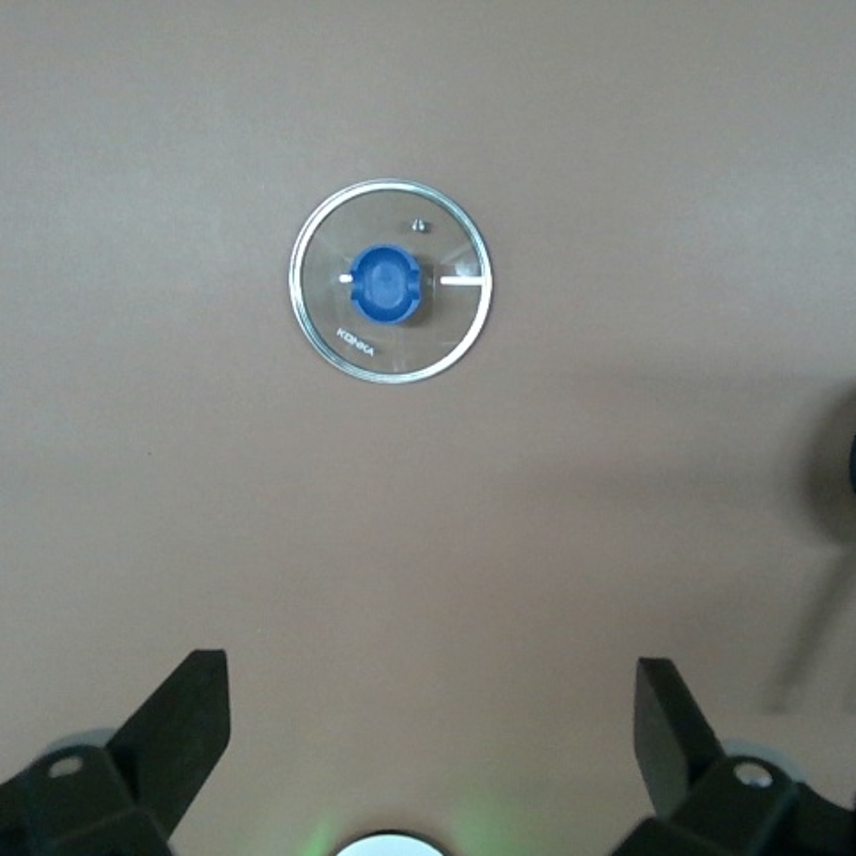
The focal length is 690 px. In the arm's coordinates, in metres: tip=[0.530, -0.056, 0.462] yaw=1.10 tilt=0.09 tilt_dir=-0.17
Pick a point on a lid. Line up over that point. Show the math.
Lid: at (389, 271)
Spot straight below the gripper: (451, 415)
Offset right in the image ~ -0.044 m
Offset up in the image ~ 0.124 m
Image right, in the arm's axes = (cos(yaw), sin(yaw)) = (cos(1.10), sin(1.10)) = (0.454, 0.891)
Image up, in the arm's axes = (-sin(yaw), cos(yaw)) = (-0.891, 0.454)
Move = offset right * image right + offset up * image up = -0.044 * (0.454, 0.891) + 0.124 * (-0.891, 0.454) = (-0.130, 0.017) m
New position = tip + move = (0.530, -0.056) + (-0.130, 0.017) = (0.400, -0.039) m
Distance to move = sqrt((-0.130)**2 + 0.017**2) = 0.131 m
Already lined up (within 0.02 m)? 0.131 >= 0.02, so no
